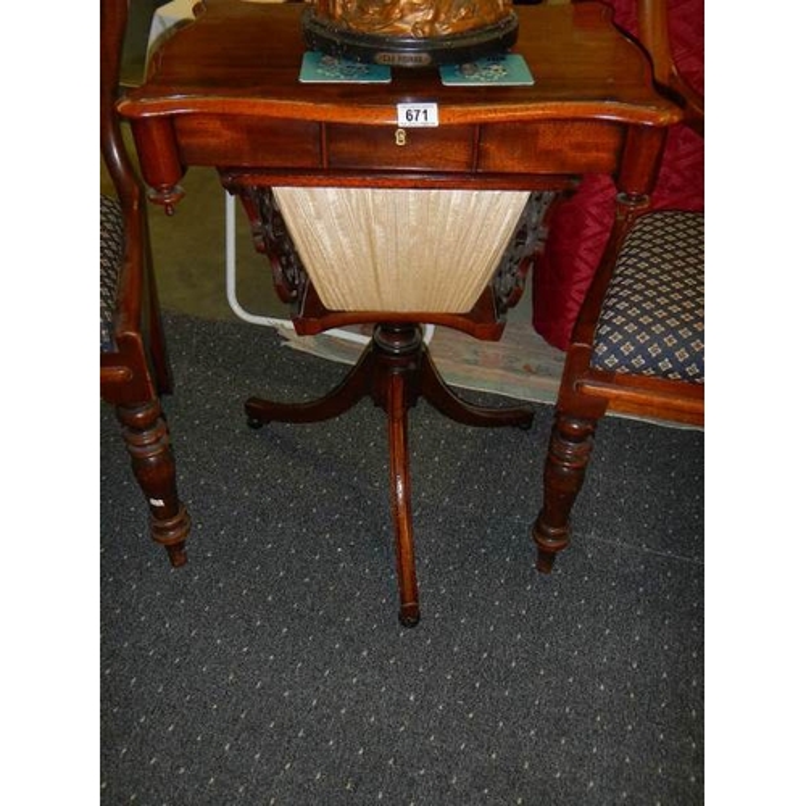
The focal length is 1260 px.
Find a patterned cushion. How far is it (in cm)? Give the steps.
Pixel: (656, 300)
Opposite edges: (643, 374), (673, 211)
Span in pixels = sqrt((673 - 643)^2 + (374 - 211)^2) = 166 px
Real span: about 20.4 cm
Distance from the camera = focal length * real span / span in pixels = 1260 * 20.4 / 166 = 154.8 cm
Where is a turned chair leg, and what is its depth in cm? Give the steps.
Pixel: (157, 476)
Opposite edges: (137, 405), (181, 565)
Span in pixels = sqrt((181 - 137)^2 + (565 - 405)^2) = 166 px
Real span: about 21.5 cm
Distance from the camera = focal length * real span / span in pixels = 1260 * 21.5 / 166 = 163.2 cm
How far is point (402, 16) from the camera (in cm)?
138.9
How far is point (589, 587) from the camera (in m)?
1.781
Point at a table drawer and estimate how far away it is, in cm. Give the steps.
Pixel: (400, 153)
Opposite edges: (326, 147), (473, 149)
Span in pixels = sqrt((473 - 326)^2 + (149 - 147)^2) = 147 px
Real span: about 16.5 cm
Distance from the camera = focal length * real span / span in pixels = 1260 * 16.5 / 147 = 141.4 cm
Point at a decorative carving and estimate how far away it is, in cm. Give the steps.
Pixel: (523, 250)
Opposite edges: (500, 310), (545, 192)
Span in pixels = sqrt((545 - 500)^2 + (310 - 192)^2) = 126 px
Real span: about 15.8 cm
Distance from the camera = focal length * real span / span in pixels = 1260 * 15.8 / 126 = 158.0 cm
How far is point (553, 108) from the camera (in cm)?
136.6
